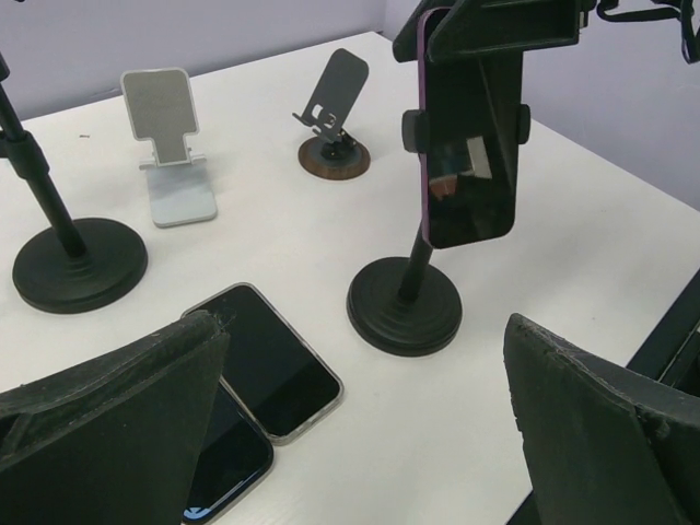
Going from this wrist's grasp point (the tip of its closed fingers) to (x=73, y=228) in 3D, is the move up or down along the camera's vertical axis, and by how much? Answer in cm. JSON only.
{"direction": "up", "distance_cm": 4.8}

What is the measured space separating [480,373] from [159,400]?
1.184 ft

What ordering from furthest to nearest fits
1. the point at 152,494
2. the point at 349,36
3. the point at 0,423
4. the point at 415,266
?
the point at 349,36
the point at 415,266
the point at 152,494
the point at 0,423

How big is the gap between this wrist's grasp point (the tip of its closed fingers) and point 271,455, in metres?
0.247

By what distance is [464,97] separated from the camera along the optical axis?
0.281m

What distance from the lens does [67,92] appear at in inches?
25.69

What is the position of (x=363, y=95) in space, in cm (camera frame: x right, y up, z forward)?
(2.2, 26.2, 74.7)

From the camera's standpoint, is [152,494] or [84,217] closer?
[152,494]

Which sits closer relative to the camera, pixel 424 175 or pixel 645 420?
pixel 645 420

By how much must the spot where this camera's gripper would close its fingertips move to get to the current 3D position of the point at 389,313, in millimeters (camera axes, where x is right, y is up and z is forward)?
(34, -29, 294)

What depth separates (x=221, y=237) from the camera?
510 millimetres

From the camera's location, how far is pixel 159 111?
0.498 meters

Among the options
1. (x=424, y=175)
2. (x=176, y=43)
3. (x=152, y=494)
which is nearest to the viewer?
(x=152, y=494)

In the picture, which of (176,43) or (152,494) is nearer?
(152,494)

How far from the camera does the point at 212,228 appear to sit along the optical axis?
0.519m

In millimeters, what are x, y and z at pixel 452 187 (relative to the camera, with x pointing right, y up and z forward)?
(66, 48, 304)

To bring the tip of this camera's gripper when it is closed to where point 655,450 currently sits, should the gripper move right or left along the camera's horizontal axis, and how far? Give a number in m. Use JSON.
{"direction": "right", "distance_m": 0.039}

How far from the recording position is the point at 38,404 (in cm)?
7.8

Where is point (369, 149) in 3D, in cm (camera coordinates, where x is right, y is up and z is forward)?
(2.7, 15.5, 65.0)

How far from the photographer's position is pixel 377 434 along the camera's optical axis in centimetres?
37.8

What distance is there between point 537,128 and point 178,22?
21.99 inches

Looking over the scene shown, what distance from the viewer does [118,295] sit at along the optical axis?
1.456 feet

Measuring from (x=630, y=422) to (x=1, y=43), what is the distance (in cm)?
73.2

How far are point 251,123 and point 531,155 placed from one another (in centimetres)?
40.2

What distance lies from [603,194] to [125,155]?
62.2cm

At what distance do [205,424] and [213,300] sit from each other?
12.43 inches

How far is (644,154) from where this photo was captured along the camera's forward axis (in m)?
0.683
